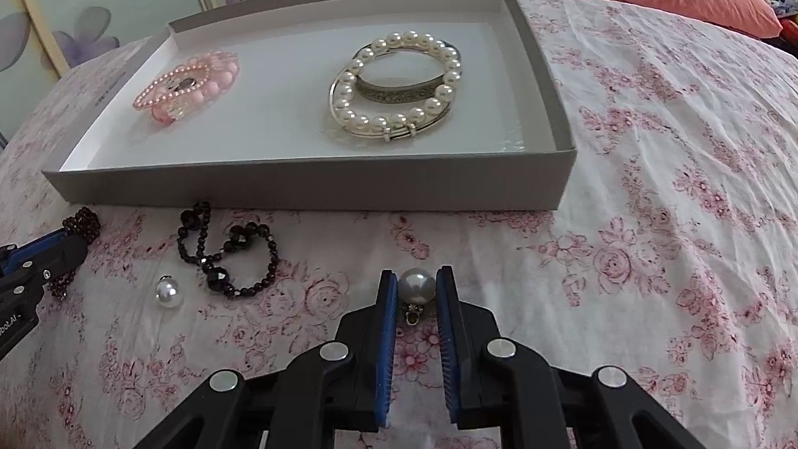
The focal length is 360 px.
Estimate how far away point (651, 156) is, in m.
0.16
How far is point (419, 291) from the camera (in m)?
0.12
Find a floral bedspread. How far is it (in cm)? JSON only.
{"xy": [712, 255], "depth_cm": 12.1}
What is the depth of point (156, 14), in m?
0.97
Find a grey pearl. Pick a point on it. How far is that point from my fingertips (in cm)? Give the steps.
Where the fingertips would meet: pixel (419, 289), depth ~ 12.9 cm
Grey pearl: pixel (416, 284), depth ~ 12.0 cm
Ahead = object depth - fingertip depth = 12.0 - 12.9 = -0.9 cm
Right of the fingertips ~ -0.1 cm
Down from the fingertips ~ -0.5 cm
Total distance = sqrt(ahead**2 + right**2 + down**2) = sqrt((-0.9)**2 + (-0.1)**2 + (-0.5)**2) = 1.0 cm
